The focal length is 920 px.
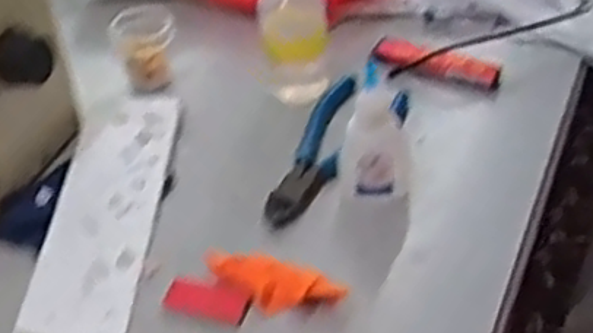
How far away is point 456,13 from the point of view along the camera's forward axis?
2.001ft

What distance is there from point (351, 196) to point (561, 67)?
18.1cm

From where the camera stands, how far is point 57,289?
460 millimetres

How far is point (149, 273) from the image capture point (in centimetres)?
46.3

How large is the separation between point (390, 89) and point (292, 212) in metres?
0.128

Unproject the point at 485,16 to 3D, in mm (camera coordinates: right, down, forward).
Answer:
(125, -99, 615)

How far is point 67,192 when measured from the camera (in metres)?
0.514

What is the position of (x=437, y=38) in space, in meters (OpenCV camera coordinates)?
(0.094, -0.086, 0.619)

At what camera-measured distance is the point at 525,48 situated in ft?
1.916

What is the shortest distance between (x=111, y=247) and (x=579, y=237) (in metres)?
0.426

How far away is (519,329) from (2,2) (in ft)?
1.428

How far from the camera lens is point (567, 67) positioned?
1.907ft

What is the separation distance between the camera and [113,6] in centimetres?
66.3

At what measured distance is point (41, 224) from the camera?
0.499 meters

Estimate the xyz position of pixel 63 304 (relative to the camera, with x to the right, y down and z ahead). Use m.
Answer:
(-0.115, 0.068, 0.452)

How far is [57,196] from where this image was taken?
512mm

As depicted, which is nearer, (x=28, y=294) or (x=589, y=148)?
(x=28, y=294)

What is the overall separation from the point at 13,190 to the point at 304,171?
16.5cm

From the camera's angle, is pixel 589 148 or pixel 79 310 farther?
pixel 589 148

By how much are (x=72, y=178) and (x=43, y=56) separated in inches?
2.98
